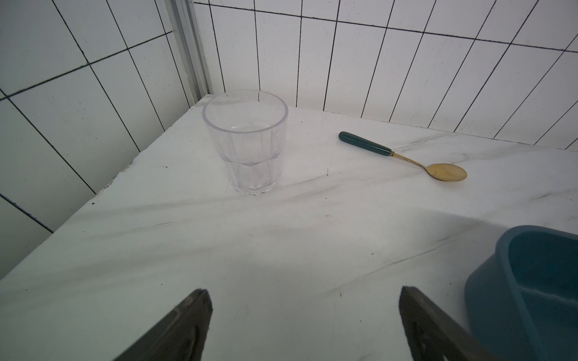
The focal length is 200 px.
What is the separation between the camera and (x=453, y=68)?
340mm

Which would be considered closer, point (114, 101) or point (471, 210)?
point (471, 210)

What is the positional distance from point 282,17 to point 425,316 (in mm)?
410

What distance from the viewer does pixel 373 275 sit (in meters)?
0.193

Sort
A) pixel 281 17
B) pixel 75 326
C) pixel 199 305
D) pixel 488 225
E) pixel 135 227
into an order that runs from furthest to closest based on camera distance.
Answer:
pixel 281 17 > pixel 488 225 > pixel 135 227 > pixel 75 326 > pixel 199 305

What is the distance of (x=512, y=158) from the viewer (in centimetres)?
33.8

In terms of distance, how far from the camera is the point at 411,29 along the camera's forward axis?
32.0 centimetres

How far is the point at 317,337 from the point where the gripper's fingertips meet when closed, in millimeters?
90

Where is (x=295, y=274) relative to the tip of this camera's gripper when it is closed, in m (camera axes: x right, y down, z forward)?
(-0.002, 0.030, 0.092)

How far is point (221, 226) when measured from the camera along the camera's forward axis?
0.701 ft

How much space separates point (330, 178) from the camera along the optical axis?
27.3 centimetres

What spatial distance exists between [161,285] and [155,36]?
35.6cm

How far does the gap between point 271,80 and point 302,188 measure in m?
0.254

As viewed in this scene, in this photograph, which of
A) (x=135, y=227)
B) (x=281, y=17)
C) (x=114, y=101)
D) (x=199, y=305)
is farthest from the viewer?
(x=281, y=17)

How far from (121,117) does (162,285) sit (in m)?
0.246

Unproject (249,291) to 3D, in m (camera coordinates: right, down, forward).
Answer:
(-0.042, 0.089, 0.175)

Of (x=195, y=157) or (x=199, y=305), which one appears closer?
(x=199, y=305)

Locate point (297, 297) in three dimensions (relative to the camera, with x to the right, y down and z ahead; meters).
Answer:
(-0.001, 0.094, 0.175)

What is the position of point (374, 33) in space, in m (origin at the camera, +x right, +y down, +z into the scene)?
(0.124, -0.226, 0.330)

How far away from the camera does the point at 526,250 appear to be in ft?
0.579

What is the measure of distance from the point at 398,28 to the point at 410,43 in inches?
1.18

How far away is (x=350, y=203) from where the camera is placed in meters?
0.247

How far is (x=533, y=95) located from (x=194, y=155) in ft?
1.833

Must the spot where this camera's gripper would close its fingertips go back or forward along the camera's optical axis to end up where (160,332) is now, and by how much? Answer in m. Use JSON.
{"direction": "back", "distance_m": 0.036}

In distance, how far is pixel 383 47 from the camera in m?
0.340

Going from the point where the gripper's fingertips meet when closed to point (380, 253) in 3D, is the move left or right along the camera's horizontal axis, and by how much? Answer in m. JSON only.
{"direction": "right", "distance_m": 0.084}
